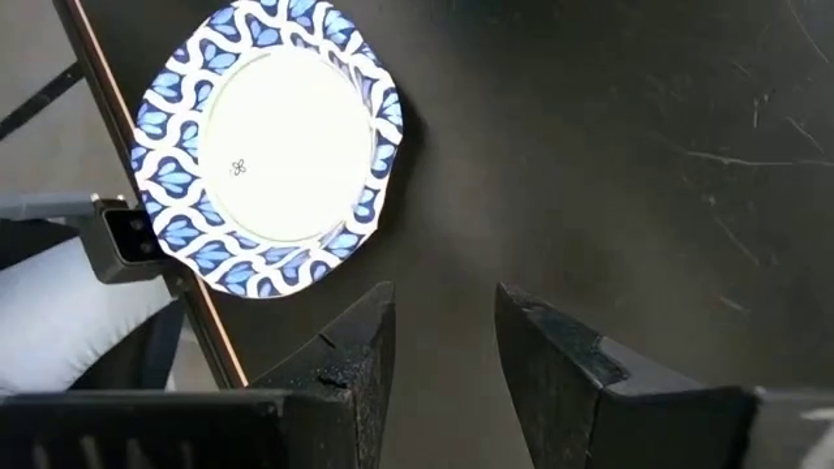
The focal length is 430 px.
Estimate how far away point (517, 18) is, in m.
0.260
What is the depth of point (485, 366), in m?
0.263
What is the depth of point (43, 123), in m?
1.400
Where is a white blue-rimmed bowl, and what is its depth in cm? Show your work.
Location: (250, 266)
Edges: (165, 250), (368, 47)
Span in pixels = sqrt((368 - 165)**2 + (250 - 47)**2) = 287 px
Actual span ~ 17.8 cm
Depth = focal length * actual span / span in pixels = 430 * 17.8 / 287 = 26.7 cm
